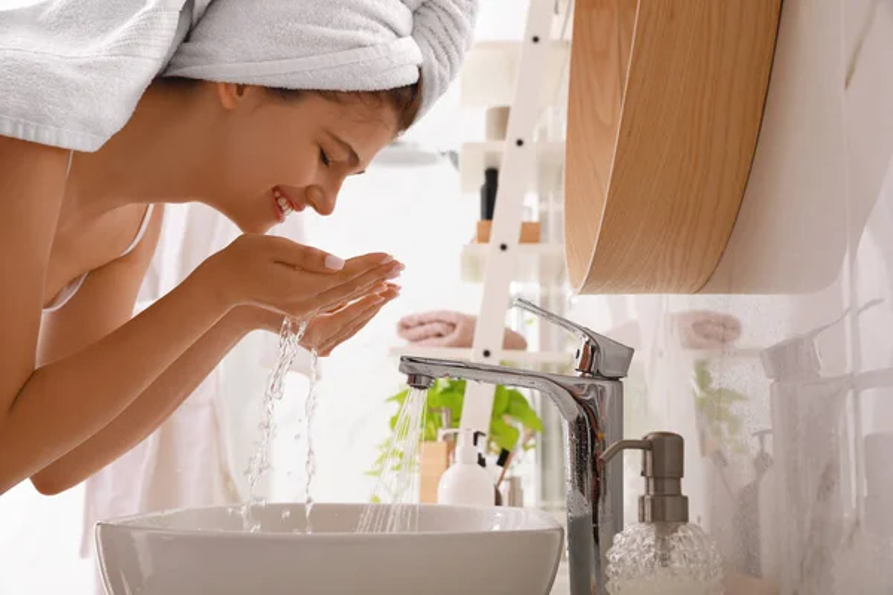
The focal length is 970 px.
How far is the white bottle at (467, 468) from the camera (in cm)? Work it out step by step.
Edges: (466, 428), (466, 506)
True size ≈ 11.9 cm
Size in pixels = 506 − 428 = 78 px
Depth = focal length × true size ÷ size in pixels = 970 × 11.9 ÷ 78 = 148.0 cm
